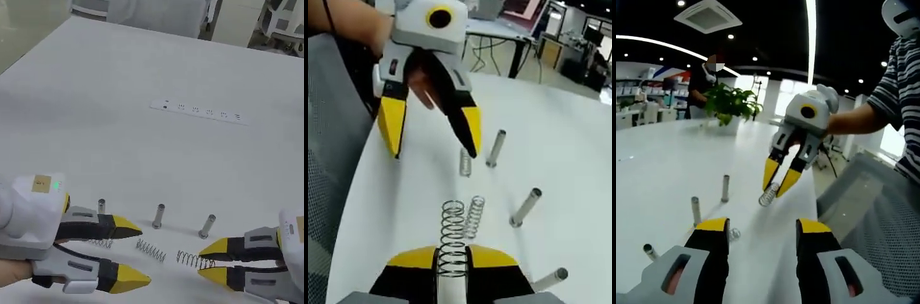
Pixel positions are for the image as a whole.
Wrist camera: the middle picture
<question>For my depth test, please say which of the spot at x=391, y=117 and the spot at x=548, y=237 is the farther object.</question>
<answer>The spot at x=548, y=237.</answer>
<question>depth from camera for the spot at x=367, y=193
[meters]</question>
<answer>0.22 m.</answer>
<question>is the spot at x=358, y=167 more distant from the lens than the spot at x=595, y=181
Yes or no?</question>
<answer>No.</answer>
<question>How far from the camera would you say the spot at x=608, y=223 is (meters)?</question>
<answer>0.24 m.</answer>
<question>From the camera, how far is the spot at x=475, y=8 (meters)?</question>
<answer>4.59 m.</answer>
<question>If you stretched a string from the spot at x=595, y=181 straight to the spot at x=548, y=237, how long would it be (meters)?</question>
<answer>0.18 m.</answer>
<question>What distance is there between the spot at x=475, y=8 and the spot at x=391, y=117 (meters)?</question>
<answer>5.95 m.</answer>
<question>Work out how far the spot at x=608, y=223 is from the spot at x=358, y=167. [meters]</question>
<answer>0.38 m.</answer>
